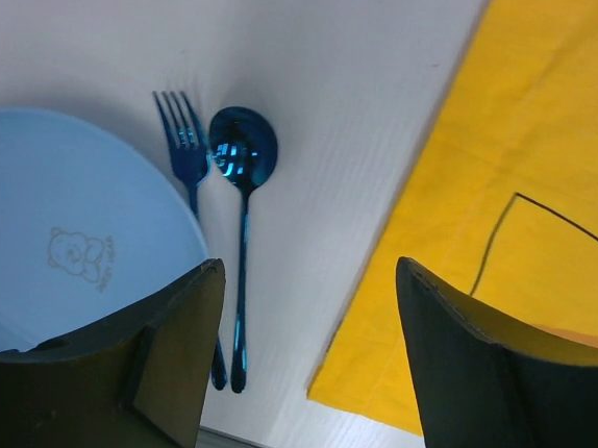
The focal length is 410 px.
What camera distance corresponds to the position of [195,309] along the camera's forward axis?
0.371 feet

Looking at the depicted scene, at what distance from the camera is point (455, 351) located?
88 millimetres

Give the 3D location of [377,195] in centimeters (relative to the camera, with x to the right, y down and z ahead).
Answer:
(4.7, -1.7, 24.2)

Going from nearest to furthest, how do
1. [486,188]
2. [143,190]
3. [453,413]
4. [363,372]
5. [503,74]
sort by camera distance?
[453,413] → [503,74] → [486,188] → [143,190] → [363,372]

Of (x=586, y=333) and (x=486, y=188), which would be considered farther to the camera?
(x=586, y=333)

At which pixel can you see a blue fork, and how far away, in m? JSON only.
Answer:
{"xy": [187, 153], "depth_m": 0.243}

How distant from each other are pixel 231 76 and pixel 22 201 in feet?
0.528

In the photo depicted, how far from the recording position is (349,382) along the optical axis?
0.294 m

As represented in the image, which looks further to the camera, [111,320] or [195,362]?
[195,362]

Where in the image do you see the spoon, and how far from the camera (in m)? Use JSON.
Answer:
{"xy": [243, 164], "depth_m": 0.228}

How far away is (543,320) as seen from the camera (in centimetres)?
26.1

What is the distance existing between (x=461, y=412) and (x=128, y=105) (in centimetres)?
22.9

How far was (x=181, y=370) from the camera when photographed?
0.103 metres

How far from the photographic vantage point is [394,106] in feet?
0.732

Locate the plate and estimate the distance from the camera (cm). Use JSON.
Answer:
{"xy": [61, 237], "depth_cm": 27.0}

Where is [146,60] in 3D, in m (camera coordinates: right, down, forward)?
(-0.085, -0.091, 0.226)

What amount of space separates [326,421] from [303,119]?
0.226m

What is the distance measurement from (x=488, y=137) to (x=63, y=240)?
0.273m

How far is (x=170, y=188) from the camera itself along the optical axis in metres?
0.244

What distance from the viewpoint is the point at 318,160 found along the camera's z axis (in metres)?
0.238
